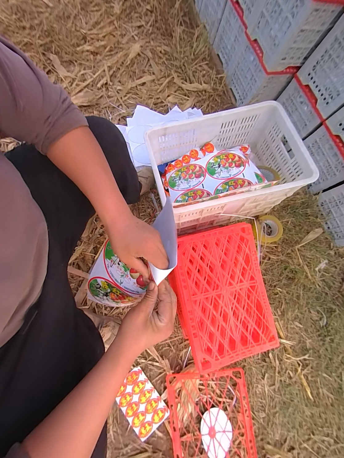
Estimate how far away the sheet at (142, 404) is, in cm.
65.5
